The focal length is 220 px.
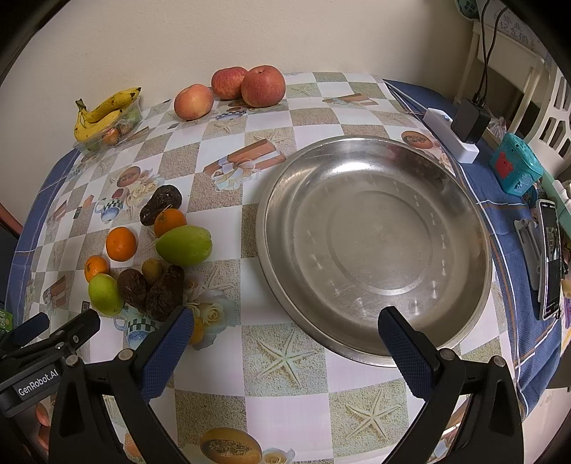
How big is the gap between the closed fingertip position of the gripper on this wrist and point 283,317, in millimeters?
51

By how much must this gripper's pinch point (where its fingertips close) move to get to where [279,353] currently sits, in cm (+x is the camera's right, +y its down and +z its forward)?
(-0.5, 5.0, 3.2)

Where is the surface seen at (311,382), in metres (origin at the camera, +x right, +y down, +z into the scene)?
(0.021, 0.108, 0.149)

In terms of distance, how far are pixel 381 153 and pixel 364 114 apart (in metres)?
0.117

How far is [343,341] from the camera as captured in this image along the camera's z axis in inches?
5.47

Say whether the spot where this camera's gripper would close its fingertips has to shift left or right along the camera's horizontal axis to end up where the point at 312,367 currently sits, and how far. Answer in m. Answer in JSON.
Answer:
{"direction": "right", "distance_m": 0.021}

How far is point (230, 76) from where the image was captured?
30.6cm

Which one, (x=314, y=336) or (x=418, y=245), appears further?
(x=418, y=245)

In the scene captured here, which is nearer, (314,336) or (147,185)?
(314,336)

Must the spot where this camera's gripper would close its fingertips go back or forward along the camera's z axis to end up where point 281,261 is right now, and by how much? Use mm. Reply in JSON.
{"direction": "forward", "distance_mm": 49}

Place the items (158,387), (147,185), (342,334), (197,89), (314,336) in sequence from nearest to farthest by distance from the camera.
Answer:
1. (158,387)
2. (314,336)
3. (342,334)
4. (147,185)
5. (197,89)

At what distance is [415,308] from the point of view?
6.55 inches

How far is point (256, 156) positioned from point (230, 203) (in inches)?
2.86

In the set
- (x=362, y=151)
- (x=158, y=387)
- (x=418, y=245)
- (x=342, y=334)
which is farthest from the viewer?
(x=362, y=151)

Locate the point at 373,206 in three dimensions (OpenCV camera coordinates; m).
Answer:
(0.094, -0.041, 0.215)

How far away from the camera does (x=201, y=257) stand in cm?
18.3

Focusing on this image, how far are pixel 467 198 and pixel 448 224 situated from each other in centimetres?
4.0

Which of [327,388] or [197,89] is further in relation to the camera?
[197,89]

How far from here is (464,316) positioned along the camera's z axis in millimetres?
136

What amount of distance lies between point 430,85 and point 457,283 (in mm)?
551

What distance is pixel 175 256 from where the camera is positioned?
0.174m

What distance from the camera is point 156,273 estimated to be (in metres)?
0.182

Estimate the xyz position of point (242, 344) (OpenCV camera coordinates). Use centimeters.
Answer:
(-3.5, 8.2, 16.6)

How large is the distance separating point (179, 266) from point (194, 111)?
11.14 inches

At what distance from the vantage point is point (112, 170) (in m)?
0.291

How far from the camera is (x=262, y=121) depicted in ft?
0.945

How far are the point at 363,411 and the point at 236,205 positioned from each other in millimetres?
234
